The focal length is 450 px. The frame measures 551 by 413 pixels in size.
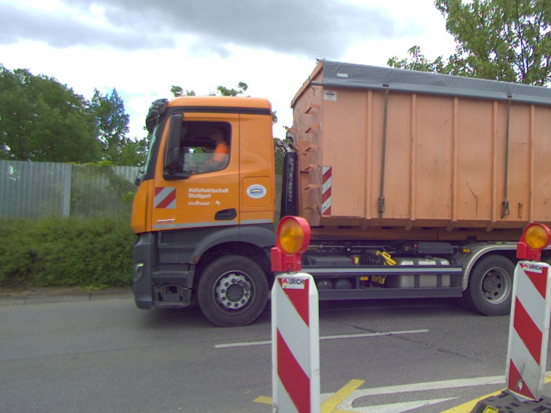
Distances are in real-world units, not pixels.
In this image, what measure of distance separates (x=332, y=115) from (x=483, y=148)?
258 centimetres

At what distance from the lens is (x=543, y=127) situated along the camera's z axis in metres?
7.35

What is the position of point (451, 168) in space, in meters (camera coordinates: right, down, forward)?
(2.88, -0.59, 7.05)

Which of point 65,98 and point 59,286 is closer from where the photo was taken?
point 59,286

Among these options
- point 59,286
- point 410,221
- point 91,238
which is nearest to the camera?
point 410,221

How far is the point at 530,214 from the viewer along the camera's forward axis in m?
7.27

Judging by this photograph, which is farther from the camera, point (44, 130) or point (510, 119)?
point (44, 130)

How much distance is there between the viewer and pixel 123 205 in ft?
36.6

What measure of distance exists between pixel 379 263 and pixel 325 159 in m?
1.92

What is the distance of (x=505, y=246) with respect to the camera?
797 cm

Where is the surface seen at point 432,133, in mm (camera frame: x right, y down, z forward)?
(2514, -1128, 6989)

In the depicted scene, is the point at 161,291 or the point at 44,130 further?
the point at 44,130

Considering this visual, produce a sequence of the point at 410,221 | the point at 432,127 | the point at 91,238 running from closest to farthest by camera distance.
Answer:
the point at 432,127 < the point at 410,221 < the point at 91,238

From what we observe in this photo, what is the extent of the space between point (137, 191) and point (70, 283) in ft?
9.40

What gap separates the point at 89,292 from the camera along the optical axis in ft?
28.6

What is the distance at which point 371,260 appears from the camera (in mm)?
6764

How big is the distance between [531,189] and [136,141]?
3308 centimetres

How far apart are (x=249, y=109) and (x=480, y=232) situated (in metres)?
4.61

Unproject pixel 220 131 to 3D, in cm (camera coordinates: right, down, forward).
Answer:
(-97, -131, 846)

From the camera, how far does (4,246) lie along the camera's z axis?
9324 millimetres

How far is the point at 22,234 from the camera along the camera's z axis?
956 cm

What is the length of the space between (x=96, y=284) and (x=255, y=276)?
12.8 ft

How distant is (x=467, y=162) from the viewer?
23.3 feet
